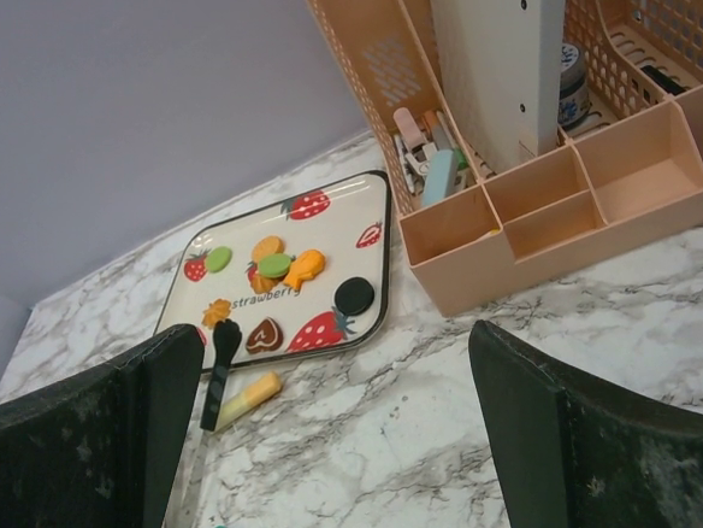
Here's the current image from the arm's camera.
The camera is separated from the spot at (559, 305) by 42cm.
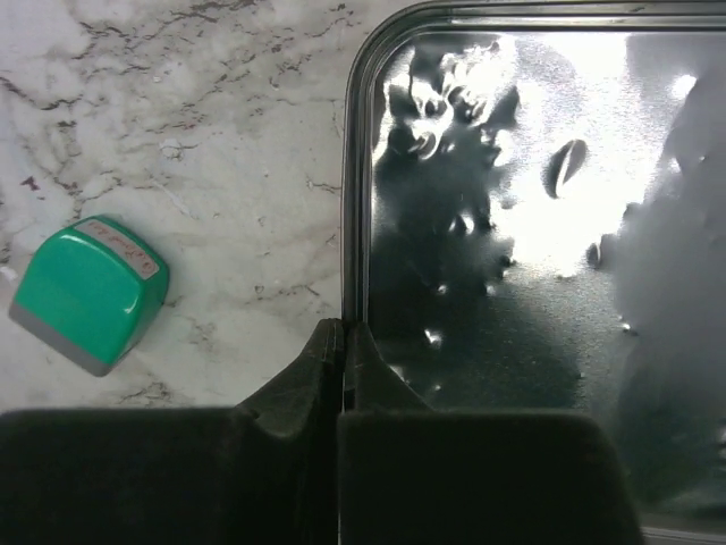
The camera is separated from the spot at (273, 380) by 9cm.
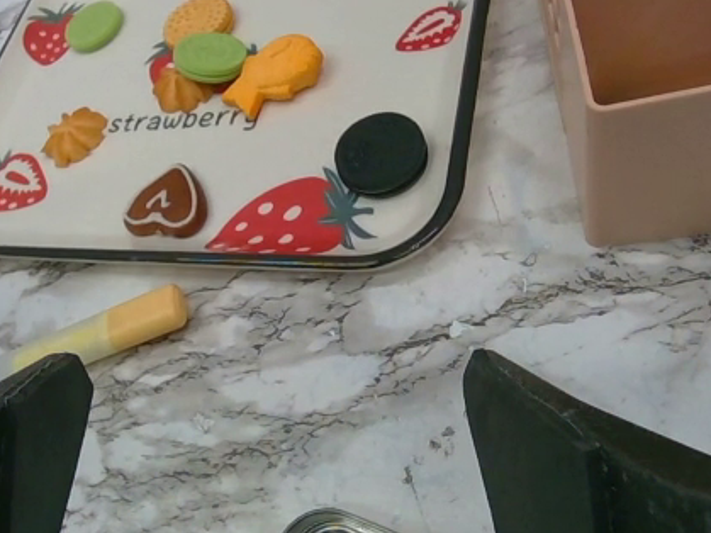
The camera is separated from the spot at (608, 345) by 27cm.
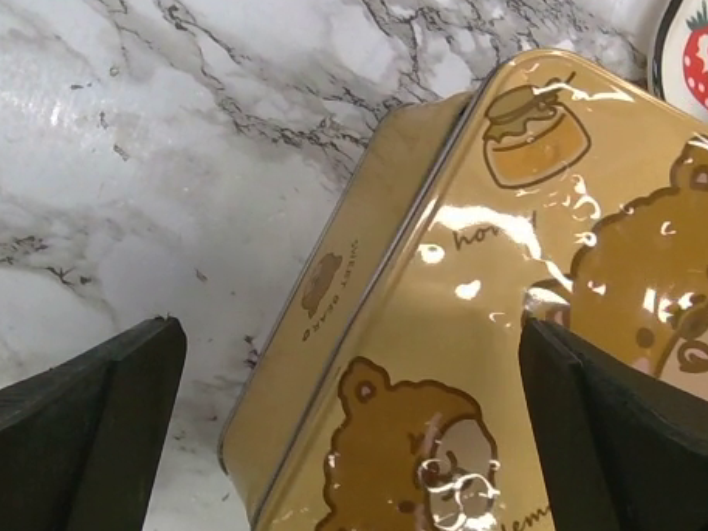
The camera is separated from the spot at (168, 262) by 23cm.
